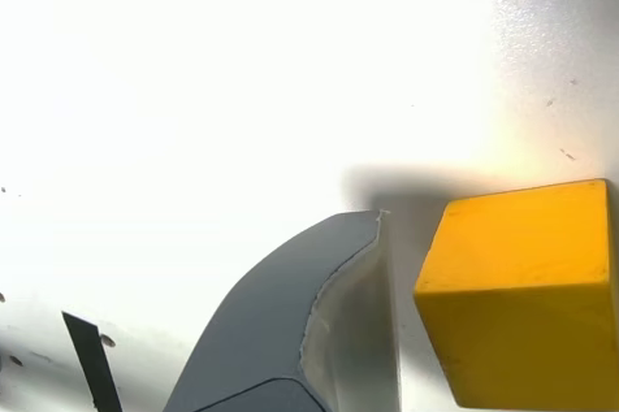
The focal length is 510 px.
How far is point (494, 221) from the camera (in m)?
0.124
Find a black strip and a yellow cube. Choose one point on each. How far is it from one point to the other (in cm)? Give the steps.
Black strip: pixel (83, 333), depth ≈ 25.6 cm
Yellow cube: pixel (518, 285), depth ≈ 10.3 cm
Difference across the image ≈ 18.2 cm
Depth difference = 25.6 − 10.3 = 15.3 cm
Total distance = √(difference across the image² + depth difference²) = √(18.2² + 15.3²) = 23.8 cm
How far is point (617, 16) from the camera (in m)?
0.102
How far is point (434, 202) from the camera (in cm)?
14.3
